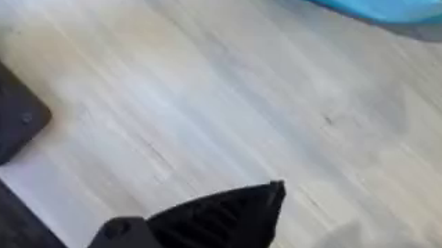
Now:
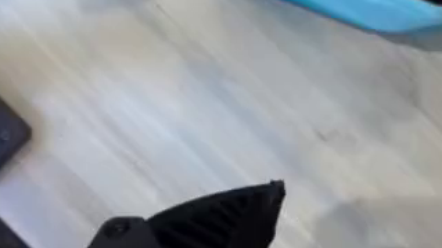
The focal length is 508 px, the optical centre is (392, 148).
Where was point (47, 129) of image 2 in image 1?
[67, 112]
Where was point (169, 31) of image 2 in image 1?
[186, 22]
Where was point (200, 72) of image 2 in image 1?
[214, 60]
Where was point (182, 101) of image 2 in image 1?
[196, 87]
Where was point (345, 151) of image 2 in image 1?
[351, 135]
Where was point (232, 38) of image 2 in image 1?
[245, 29]
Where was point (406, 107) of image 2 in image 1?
[409, 93]
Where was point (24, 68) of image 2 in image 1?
[46, 56]
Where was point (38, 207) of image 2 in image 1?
[54, 187]
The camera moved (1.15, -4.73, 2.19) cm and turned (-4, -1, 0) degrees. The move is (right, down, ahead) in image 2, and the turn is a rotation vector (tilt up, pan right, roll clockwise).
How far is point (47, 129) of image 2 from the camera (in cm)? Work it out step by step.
Same point in image 1: (67, 112)
Lens distortion: small
With the camera's turn undone = (67, 112) rotated by (4, 1, 0) degrees = (77, 77)
Parallax in y = 77 − 129 = -52 px
Pixels from centre = 77 − 148 = -71 px
Depth = (focal length × move down − pixels from centre × move ahead) / parallax = (508 × (-4.73) − (-71) × 2.19) / (-52) = (-2402.84 − (-155.49)) / (-52) = -2247.35 / (-52) = 43.2 cm
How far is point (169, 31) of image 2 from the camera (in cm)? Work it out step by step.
Same point in image 1: (186, 22)
Lens distortion: small
With the camera's turn undone = (186, 22) rotated by (4, 1, 0) degrees = (192, -15)
Parallax in y = -15 − 31 = -46 px
Pixels from centre = -15 − 148 = -163 px
Depth = (focal length × move down − pixels from centre × move ahead) / parallax = (508 × (-4.73) − (-163) × 2.19) / (-46) = (-2402.84 − (-356.97)) / (-46) = -2045.87 / (-46) = 44.5 cm
